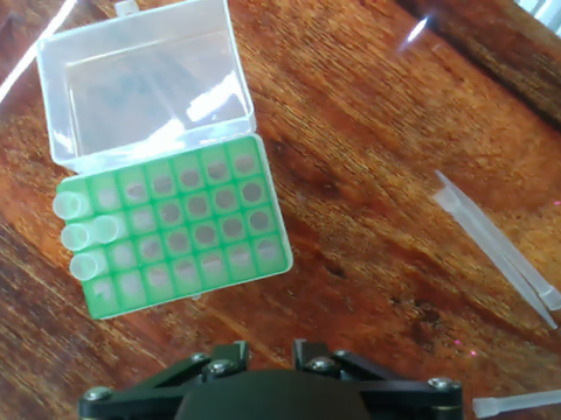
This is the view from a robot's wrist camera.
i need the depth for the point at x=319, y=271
Its depth is about 449 mm.

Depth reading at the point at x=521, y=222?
447 mm or so.

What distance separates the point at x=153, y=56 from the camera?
Its depth is about 440 mm.

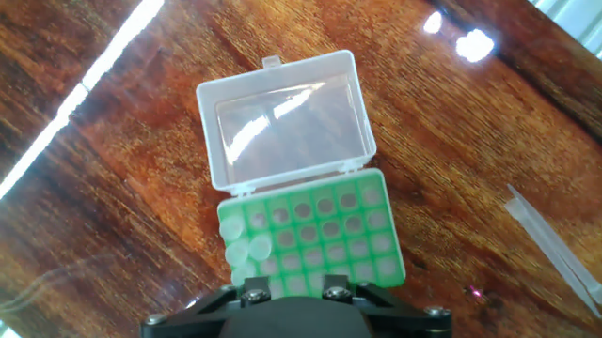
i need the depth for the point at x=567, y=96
Its depth is about 425 mm.

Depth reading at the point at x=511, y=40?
425 mm or so.

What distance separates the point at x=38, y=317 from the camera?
Its depth is about 458 mm.

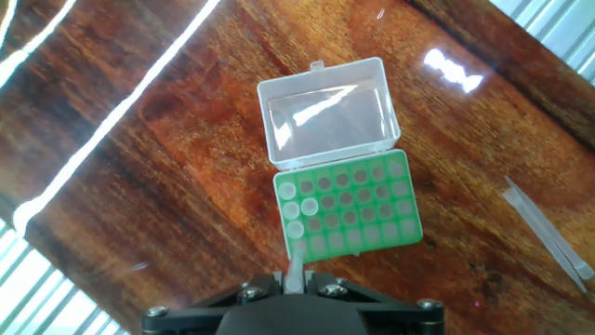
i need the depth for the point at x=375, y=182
Its depth is about 385 mm.

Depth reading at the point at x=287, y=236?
385 mm or so.

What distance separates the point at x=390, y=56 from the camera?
Its depth is about 519 mm.

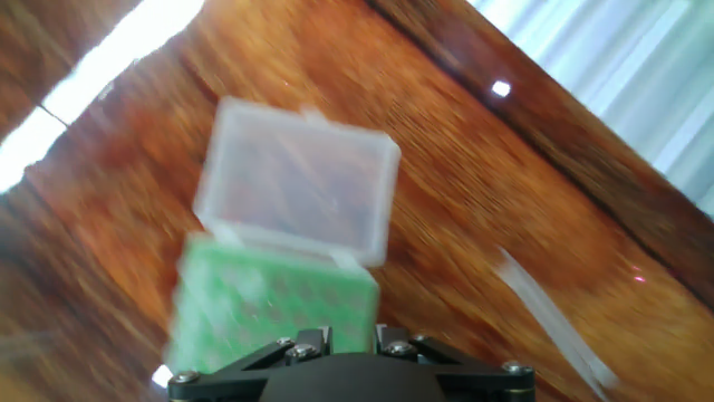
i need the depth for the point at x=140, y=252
Its depth is about 465 mm.

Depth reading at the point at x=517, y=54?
477 mm or so.

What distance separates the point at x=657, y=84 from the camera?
Its depth is about 484 mm.

